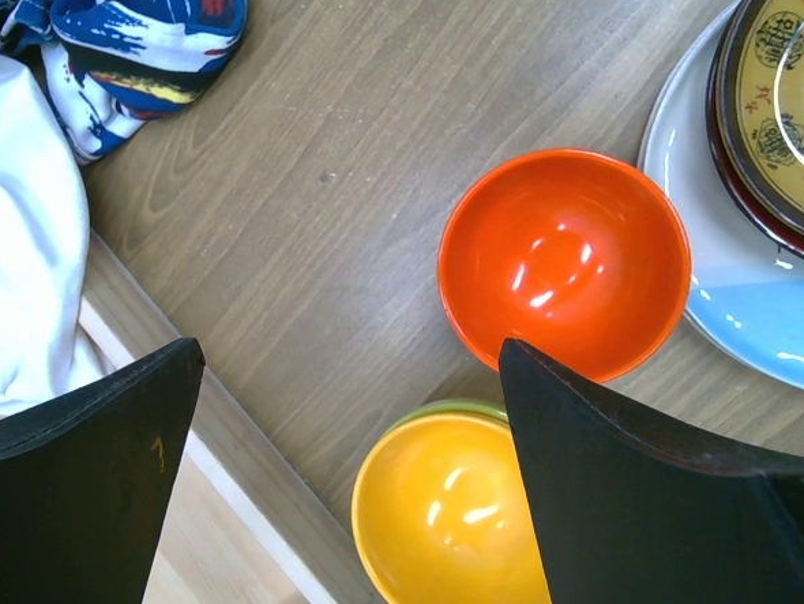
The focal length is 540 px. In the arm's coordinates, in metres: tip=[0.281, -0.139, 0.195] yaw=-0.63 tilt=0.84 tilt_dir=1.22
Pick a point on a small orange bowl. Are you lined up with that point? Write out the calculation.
Small orange bowl: pixel (563, 255)
Going straight down, the gripper lands at: (452, 292)
Gap right in the picture ~ 0.062 m
Gap up in the picture ~ 0.023 m
Picture right, in the arm's axes = (cos(yaw), sin(yaw)) = (cos(-0.63), sin(-0.63)) = (0.808, -0.589)
Picture up, in the arm's axes = (-sin(yaw), cos(yaw)) = (0.589, 0.808)
Move = gap right * picture right + gap up * picture up = 0.062 * (0.808, -0.589) + 0.023 * (0.589, 0.808) = (0.064, -0.018) m
Target = tip + move = (0.281, -0.139) + (0.064, -0.018) = (0.345, -0.157) m
Distance to move = sqrt(0.064**2 + (-0.018)**2) = 0.066 m
Lined up (within 0.02 m)? 0.066 >= 0.02, so no
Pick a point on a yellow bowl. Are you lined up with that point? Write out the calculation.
Yellow bowl: pixel (442, 518)
Going straight down, the gripper lands at: (452, 292)
Gap right in the picture ~ 0.002 m
Gap up in the picture ~ -0.117 m
Picture right, in the arm's axes = (cos(yaw), sin(yaw)) = (cos(-0.63), sin(-0.63)) = (0.808, -0.589)
Picture up, in the arm's axes = (-sin(yaw), cos(yaw)) = (0.589, 0.808)
Move = gap right * picture right + gap up * picture up = 0.002 * (0.808, -0.589) + (-0.117) * (0.589, 0.808) = (-0.067, -0.096) m
Target = tip + move = (0.281, -0.139) + (-0.067, -0.096) = (0.214, -0.235) m
Distance to move = sqrt((-0.067)**2 + (-0.096)**2) = 0.117 m
Lined up (within 0.02 m)? 0.117 >= 0.02, so no
